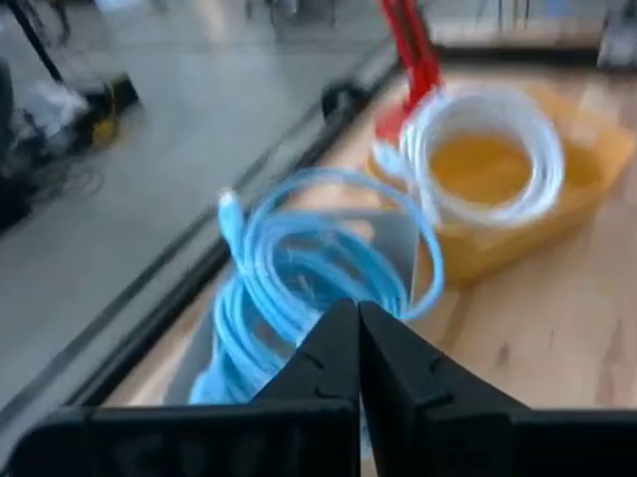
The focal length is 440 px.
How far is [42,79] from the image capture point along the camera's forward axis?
3344 millimetres

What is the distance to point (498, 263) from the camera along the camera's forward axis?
15.24 inches

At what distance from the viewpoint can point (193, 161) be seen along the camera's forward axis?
254.2cm

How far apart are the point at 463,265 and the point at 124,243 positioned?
2.017 meters

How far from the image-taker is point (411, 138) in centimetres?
39.7

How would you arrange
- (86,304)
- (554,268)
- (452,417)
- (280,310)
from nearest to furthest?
(452,417), (280,310), (554,268), (86,304)

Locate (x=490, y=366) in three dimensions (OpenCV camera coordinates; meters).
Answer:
(0.130, 0.097, 0.325)

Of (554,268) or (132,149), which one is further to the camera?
(132,149)

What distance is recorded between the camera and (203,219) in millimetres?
2100

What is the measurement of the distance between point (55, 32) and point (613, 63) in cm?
379.8

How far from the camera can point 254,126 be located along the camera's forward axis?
2715 mm

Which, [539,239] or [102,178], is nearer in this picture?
[539,239]

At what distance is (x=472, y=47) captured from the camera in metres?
0.682

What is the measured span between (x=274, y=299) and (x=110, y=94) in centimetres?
349.4

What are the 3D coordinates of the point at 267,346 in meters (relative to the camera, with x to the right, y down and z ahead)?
(-0.033, 0.070, 0.280)

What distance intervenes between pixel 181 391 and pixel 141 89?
3.855 meters

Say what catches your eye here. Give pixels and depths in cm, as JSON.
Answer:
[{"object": "blue coils", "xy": [305, 265], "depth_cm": 34.5}]

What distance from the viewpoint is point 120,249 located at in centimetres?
206.2
